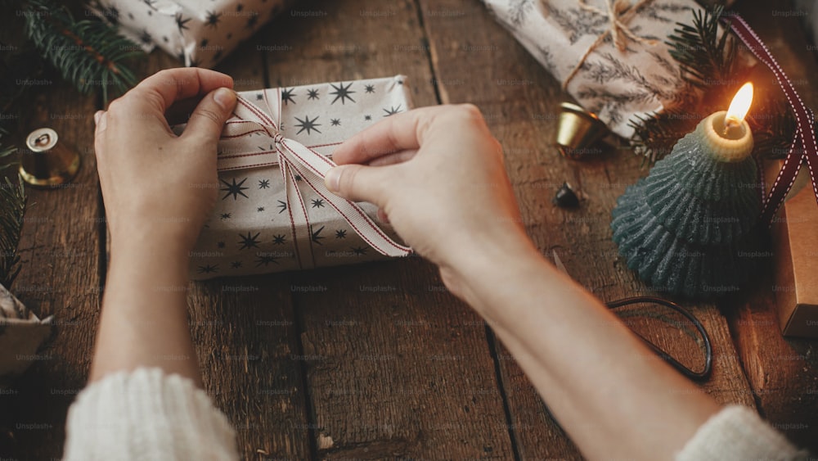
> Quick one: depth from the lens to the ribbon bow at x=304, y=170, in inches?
Somewhere near 18.9 inches.
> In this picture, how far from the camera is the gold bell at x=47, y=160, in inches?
Roughly 20.7 inches.
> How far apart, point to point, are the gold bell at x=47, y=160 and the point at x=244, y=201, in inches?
~5.8 inches
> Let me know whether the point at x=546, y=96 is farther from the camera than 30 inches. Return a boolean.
false
